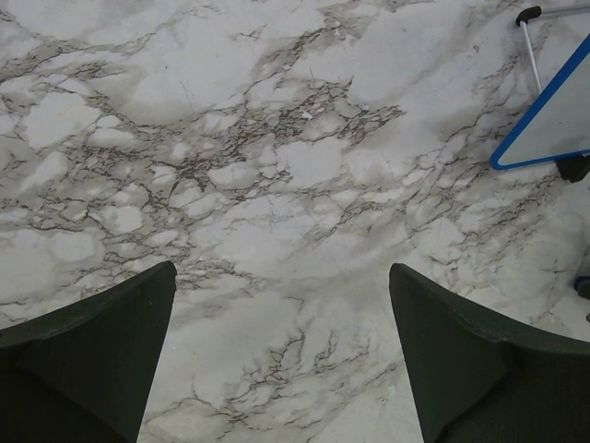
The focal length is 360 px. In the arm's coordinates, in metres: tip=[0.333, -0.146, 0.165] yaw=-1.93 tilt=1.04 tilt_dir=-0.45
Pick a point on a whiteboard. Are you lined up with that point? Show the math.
Whiteboard: pixel (551, 131)
Spot straight below the gripper: (263, 278)
Gap right in the picture ≈ 0.222 m
Gap up in the picture ≈ 0.112 m
Picture right, in the arm's axes = (cos(yaw), sin(yaw)) = (cos(-1.93), sin(-1.93)) = (-0.352, -0.936)
Picture up, in the arm's axes = (-sin(yaw), cos(yaw)) = (0.936, -0.352)
Move = gap right * picture right + gap up * picture up = 0.222 * (-0.352, -0.936) + 0.112 * (0.936, -0.352) = (0.027, -0.247) m
Goal = tip + move = (0.333, -0.146) + (0.027, -0.247) = (0.360, -0.393) m
Length of the move = sqrt(0.027^2 + (-0.247)^2) = 0.248 m
Lined up (within 0.02 m)? 0.248 >= 0.02, so no
